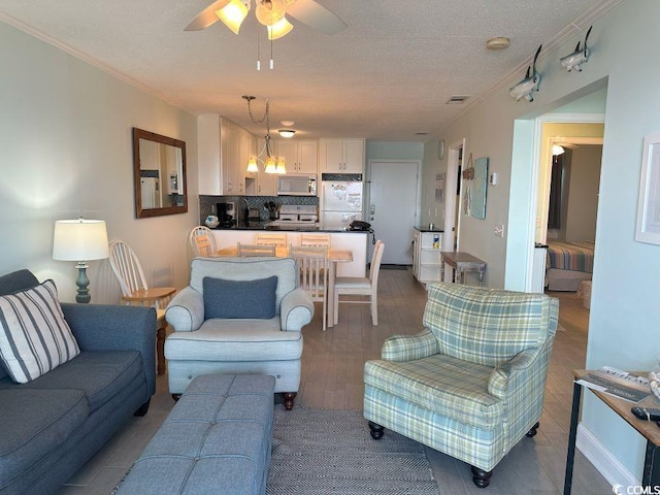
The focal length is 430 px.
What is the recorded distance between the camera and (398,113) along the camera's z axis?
17.9ft

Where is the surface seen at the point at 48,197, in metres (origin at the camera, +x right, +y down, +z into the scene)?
(-1.98, -0.35, 3.04)

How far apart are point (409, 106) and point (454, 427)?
3.89m

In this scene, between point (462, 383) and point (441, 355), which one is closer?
point (462, 383)

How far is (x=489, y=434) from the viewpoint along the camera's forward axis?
192 cm

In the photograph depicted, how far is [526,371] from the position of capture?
7.03 feet

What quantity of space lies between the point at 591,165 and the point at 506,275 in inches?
197

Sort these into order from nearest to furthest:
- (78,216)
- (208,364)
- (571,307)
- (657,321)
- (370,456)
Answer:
1. (657,321)
2. (370,456)
3. (208,364)
4. (78,216)
5. (571,307)

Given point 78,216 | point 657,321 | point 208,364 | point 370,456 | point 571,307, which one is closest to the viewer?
point 657,321

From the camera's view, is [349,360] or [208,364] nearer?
[208,364]

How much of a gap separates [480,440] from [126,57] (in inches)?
141

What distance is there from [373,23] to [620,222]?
1.76 m

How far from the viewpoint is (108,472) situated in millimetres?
2070

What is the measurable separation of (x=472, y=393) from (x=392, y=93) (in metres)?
3.24

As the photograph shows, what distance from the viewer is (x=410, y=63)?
11.0 ft

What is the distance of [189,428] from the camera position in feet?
5.54

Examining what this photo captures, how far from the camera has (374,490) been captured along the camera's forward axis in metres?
1.99

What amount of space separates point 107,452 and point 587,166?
797 centimetres

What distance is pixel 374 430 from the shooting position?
7.81ft

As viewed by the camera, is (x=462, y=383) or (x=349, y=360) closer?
(x=462, y=383)

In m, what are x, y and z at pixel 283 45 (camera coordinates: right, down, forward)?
(-0.33, -1.42, 3.04)

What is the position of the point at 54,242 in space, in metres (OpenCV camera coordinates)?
(-1.86, -0.03, 2.91)

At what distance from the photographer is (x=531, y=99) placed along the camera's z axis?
3191mm
